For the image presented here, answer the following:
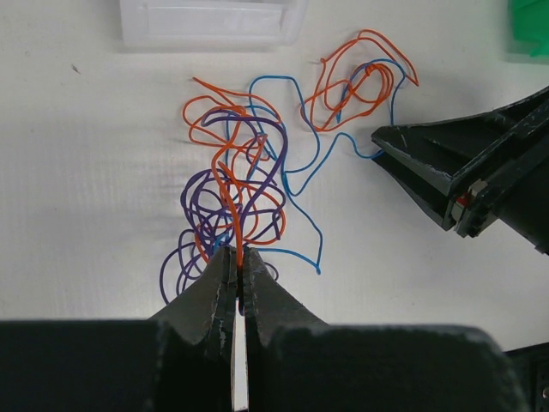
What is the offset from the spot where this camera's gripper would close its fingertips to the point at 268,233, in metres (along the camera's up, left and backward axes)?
(-0.002, -0.008, -0.154)

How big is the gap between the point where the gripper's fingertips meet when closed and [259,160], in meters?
0.154

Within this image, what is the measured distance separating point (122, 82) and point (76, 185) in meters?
0.078

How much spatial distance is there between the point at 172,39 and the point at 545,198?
0.838 feet

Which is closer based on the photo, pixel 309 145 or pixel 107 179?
pixel 107 179

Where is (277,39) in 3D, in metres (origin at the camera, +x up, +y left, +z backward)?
(0.115, -0.002, -0.260)

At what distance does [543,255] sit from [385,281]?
20.9cm

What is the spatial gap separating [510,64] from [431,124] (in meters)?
0.172

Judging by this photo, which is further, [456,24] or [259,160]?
[456,24]

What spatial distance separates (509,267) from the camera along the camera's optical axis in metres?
0.411

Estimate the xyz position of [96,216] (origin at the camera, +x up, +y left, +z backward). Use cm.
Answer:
(-0.7, 12.5, -25.1)

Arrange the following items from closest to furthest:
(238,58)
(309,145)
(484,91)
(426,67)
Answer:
(238,58) → (309,145) → (426,67) → (484,91)

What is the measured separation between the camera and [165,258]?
0.889 ft

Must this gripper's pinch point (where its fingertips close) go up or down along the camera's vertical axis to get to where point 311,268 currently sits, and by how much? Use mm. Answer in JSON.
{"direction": "down", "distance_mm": 33}

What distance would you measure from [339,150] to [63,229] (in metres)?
0.222

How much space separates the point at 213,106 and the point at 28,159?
131 mm

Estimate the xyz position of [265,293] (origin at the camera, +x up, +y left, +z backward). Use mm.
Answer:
(-22, 2, -94)

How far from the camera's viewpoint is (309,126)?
0.308 meters

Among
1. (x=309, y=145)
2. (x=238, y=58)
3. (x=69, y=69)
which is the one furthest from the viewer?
(x=309, y=145)

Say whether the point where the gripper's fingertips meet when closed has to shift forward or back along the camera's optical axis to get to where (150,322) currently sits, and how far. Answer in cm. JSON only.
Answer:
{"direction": "back", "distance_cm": 11.5}

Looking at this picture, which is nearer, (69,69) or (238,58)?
(69,69)

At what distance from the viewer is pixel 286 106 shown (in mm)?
298

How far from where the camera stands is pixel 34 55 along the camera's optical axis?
0.229 meters

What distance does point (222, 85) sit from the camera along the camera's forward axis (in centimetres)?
27.7

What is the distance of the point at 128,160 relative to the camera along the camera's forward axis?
0.256m

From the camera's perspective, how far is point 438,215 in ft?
0.984

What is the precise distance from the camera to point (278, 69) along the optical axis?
29.3 centimetres
